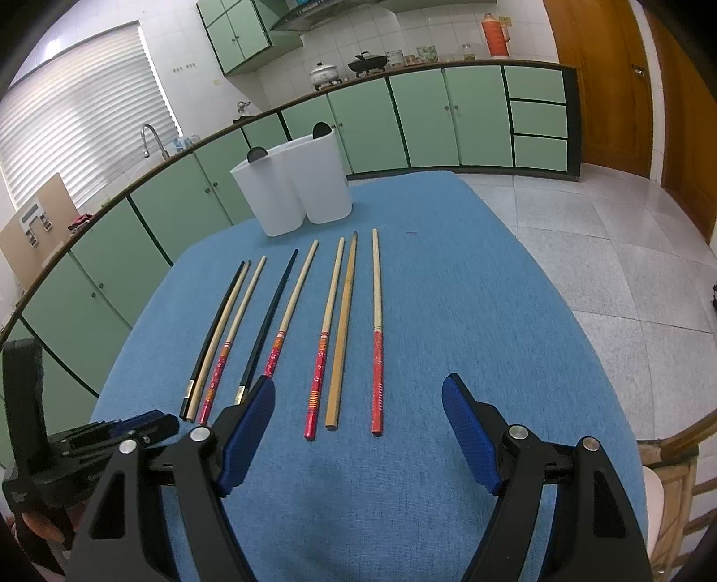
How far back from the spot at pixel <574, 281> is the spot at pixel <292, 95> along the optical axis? 131.3 cm.
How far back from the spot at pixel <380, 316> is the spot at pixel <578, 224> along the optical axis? 75.4 cm.
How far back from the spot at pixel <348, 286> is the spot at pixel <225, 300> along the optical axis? 5.2 cm.
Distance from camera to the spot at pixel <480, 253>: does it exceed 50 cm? No.
